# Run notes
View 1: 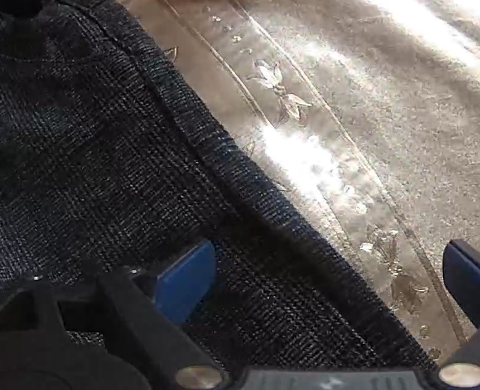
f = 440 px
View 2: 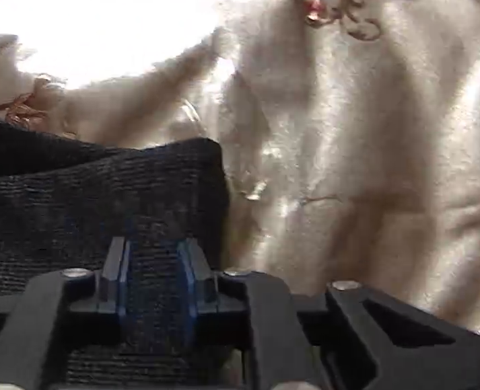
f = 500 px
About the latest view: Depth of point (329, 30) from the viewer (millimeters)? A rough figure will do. 276mm.
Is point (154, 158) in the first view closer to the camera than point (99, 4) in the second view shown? Yes.
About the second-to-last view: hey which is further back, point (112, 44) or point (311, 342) Point (112, 44).
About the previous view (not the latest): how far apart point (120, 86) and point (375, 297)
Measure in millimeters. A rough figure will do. 150mm.
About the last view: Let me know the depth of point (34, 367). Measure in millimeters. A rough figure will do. 60mm.
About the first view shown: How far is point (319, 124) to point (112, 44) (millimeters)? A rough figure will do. 116mm.
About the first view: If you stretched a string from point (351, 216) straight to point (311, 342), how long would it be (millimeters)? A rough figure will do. 59mm.
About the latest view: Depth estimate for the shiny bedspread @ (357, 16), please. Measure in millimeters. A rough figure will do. 281mm.
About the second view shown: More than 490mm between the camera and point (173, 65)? No.
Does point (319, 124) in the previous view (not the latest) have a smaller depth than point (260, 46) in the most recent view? Yes.
